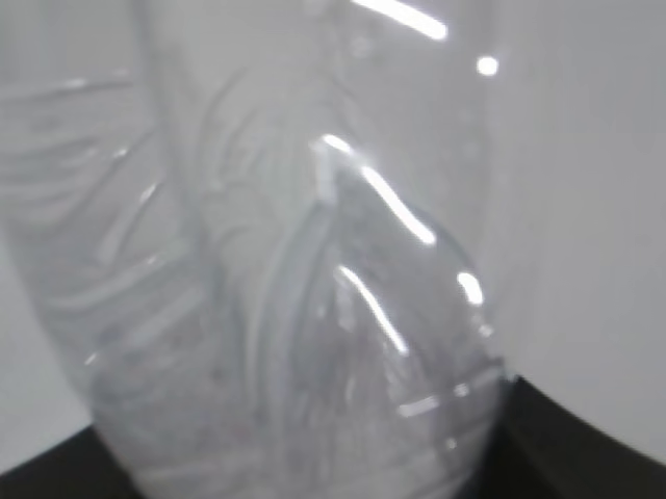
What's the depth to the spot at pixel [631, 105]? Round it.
Approximately 12 inches.
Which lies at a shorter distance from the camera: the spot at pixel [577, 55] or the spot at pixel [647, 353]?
The spot at pixel [647, 353].
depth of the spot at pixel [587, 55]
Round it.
Approximately 13 inches.
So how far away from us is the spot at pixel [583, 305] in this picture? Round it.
Approximately 12 inches.
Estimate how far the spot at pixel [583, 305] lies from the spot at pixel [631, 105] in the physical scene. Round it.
Approximately 5 inches.
